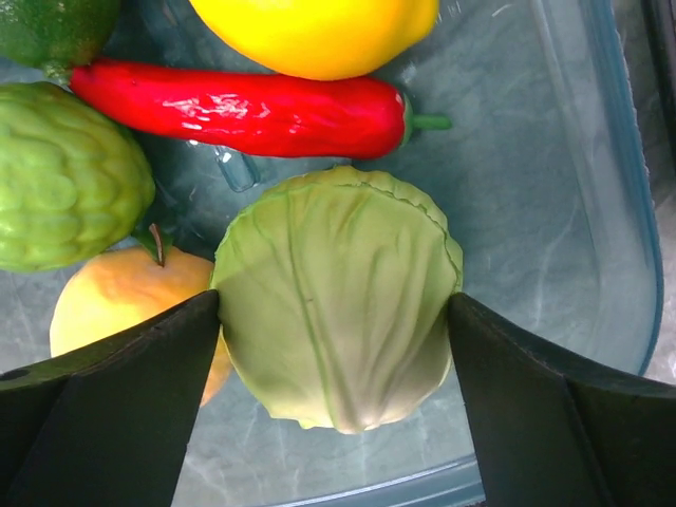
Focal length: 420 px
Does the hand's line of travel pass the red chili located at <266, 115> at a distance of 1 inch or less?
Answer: no
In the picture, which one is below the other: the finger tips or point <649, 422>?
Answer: In the picture, point <649, 422> is below the finger tips.
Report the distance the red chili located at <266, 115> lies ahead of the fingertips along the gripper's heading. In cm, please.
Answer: The red chili located at <266, 115>: 5.1 centimeters.
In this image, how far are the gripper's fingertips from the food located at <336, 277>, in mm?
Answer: That's about 26 millimeters.
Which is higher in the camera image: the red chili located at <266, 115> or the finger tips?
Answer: The red chili located at <266, 115> is higher in the camera image.
